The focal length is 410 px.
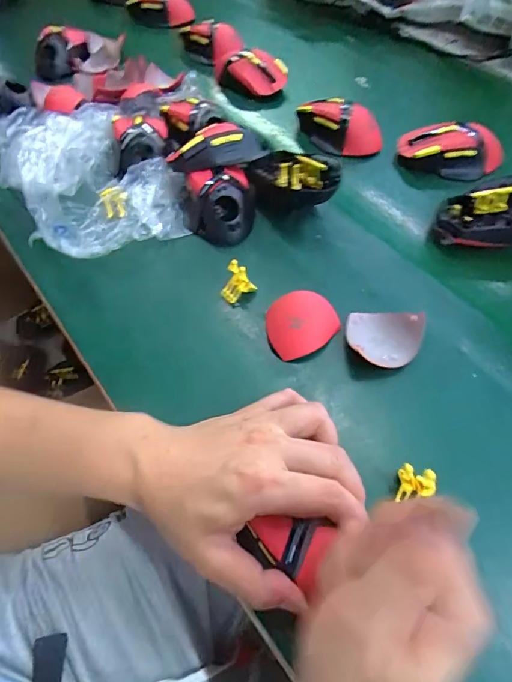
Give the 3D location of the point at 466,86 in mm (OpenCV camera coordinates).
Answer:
(332, -402, 642)

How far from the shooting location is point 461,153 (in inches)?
18.19

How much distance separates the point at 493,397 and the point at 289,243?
0.233 m

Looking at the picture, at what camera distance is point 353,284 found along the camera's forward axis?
0.393 m

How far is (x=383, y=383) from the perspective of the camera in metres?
0.341

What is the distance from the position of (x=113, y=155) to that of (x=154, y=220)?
0.420ft

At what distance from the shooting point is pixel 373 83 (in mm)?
615

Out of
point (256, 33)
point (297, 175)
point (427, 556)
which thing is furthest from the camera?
point (256, 33)

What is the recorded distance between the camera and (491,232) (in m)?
0.391

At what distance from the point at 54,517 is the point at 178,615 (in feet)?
0.720

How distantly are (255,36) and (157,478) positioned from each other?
32.11 inches

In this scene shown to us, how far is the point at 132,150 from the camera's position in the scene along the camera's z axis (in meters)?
0.473

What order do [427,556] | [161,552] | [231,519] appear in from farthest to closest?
[161,552], [231,519], [427,556]

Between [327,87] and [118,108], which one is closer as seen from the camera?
[118,108]

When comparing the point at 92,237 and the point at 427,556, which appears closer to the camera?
the point at 427,556

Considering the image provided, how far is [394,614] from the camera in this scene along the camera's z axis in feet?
0.537

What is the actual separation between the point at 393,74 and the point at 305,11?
0.252 meters

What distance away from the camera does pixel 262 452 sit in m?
0.248

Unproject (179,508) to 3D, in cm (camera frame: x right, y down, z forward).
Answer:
(-4.5, 9.9, 23.9)

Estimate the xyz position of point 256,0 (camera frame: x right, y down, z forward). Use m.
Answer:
(0.002, -0.675, 0.806)

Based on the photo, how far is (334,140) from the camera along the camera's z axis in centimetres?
52.0

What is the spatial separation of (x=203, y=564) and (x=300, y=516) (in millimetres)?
63

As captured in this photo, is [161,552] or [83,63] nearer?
[161,552]
